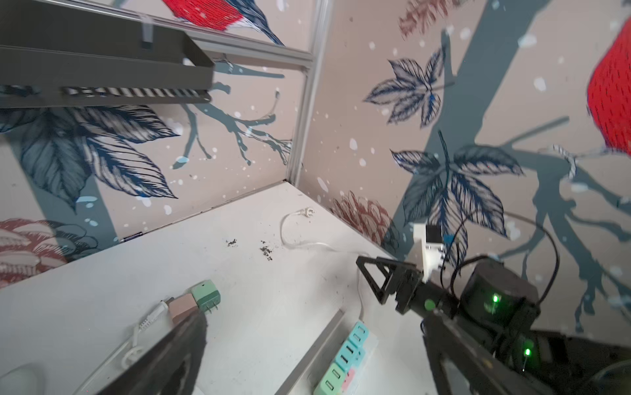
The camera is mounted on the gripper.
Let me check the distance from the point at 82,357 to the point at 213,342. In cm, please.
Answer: 18.3cm.
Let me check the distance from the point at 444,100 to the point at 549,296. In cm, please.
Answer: 48.4cm.
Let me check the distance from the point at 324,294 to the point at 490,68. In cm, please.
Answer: 56.5cm.
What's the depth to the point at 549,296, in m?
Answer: 0.508m.
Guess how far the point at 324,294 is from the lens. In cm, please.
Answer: 51.9cm.
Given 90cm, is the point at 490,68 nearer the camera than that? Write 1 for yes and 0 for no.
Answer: 1
